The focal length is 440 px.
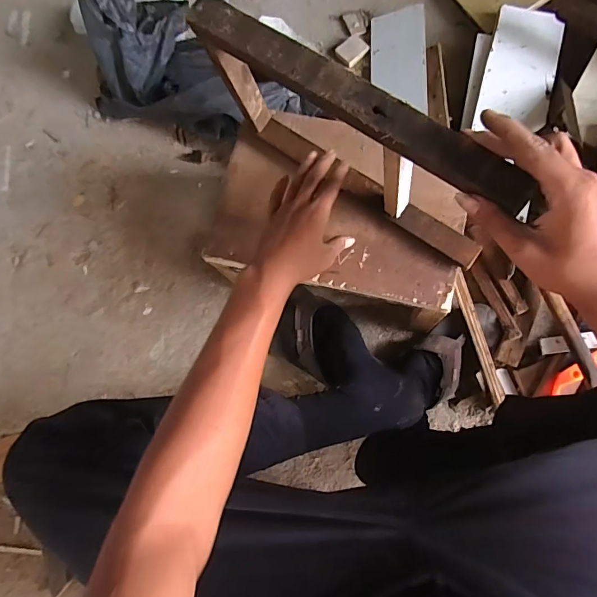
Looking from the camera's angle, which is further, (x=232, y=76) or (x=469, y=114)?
(x=469, y=114)

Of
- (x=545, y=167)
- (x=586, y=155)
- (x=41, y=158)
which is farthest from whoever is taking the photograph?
(x=41, y=158)

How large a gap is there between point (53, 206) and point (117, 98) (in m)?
0.23

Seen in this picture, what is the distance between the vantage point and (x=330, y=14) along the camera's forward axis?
875mm

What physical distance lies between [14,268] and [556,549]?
94.2cm

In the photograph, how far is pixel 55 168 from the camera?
0.89m

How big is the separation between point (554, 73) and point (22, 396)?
3.509 feet

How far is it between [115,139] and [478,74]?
694 mm

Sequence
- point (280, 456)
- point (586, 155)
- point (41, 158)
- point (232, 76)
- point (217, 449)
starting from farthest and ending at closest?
point (41, 158) → point (586, 155) → point (280, 456) → point (232, 76) → point (217, 449)

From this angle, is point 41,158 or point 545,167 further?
point 41,158

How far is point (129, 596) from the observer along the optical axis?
25.6cm

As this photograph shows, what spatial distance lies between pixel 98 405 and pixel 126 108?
58.6cm

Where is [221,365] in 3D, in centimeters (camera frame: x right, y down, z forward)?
(-6.4, 5.7, 37.6)

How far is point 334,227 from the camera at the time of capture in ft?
1.82

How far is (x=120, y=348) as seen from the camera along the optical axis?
79.0cm

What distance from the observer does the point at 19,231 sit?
864 millimetres

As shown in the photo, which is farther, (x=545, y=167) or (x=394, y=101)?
(x=394, y=101)

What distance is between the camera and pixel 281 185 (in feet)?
1.70

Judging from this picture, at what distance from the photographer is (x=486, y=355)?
665 millimetres

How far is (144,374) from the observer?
0.77 metres

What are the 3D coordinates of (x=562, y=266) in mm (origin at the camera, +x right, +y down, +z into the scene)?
(187, -22, 293)

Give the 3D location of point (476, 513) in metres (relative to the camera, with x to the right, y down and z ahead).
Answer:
(0.182, 0.219, 0.428)

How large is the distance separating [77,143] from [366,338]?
686 mm
